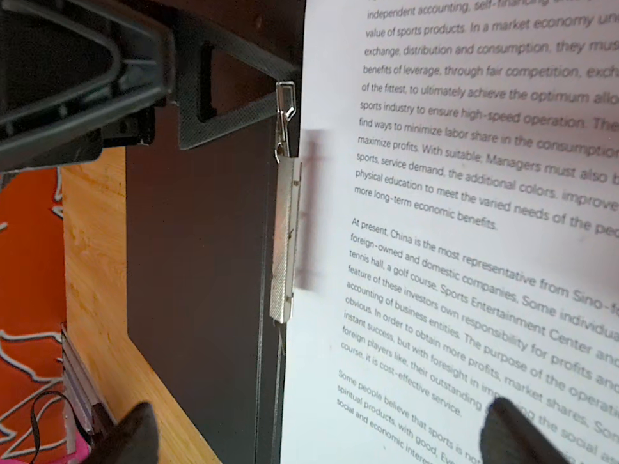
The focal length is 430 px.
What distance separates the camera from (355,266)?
191mm

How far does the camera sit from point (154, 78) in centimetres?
13.1

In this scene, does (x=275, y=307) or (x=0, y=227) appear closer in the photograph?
(x=275, y=307)

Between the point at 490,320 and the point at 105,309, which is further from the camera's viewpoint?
the point at 105,309

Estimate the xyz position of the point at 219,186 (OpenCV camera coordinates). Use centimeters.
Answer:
(-5.7, -2.8, 27.6)

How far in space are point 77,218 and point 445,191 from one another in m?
0.56

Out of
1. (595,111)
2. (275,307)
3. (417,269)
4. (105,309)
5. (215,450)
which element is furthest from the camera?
(105,309)

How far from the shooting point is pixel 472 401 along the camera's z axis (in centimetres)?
15.6

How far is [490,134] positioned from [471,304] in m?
0.06

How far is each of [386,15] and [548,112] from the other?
7.2 cm

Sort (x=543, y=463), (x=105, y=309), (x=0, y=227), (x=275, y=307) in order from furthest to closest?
(x=0, y=227) > (x=105, y=309) > (x=275, y=307) > (x=543, y=463)

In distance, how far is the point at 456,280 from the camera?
6.03 inches

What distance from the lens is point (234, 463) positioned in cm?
30.1

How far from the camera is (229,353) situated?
0.29 m

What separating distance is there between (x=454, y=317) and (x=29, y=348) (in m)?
0.77

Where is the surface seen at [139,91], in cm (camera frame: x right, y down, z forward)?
(-5.2, -4.1, 13.2)

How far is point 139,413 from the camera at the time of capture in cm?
9.4

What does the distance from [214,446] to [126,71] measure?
0.27 meters

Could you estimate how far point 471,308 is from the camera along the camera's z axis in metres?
0.15

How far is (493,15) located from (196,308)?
0.864 feet

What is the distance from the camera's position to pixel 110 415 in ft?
1.79

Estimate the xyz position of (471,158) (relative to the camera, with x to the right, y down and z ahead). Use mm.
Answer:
(55, -24, 142)

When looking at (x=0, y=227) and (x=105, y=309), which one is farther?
(x=0, y=227)
